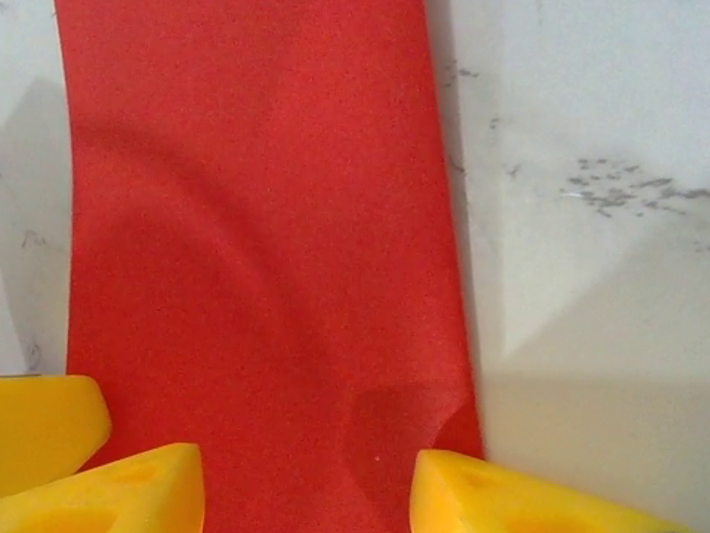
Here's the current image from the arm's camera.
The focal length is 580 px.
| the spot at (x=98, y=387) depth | 13.1cm |
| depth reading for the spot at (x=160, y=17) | 11.2cm |
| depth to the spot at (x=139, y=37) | 11.7cm |
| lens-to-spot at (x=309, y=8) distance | 9.1cm |
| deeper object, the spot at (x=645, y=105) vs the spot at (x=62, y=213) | the spot at (x=62, y=213) |
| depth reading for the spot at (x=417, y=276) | 8.8cm |
